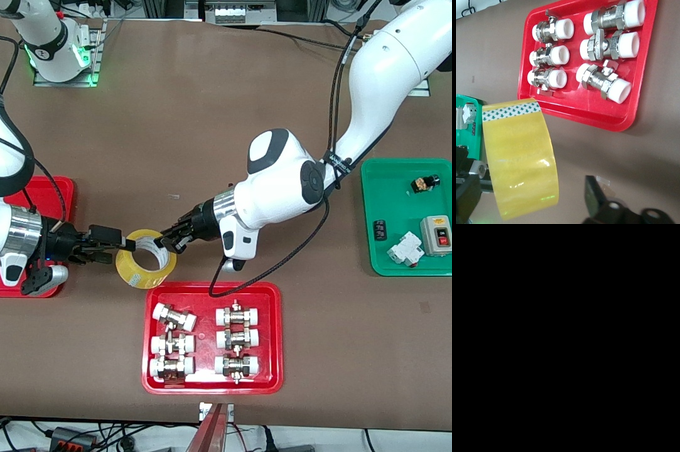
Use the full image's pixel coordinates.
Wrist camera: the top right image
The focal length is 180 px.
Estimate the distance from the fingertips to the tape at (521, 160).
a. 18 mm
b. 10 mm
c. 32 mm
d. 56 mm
c.
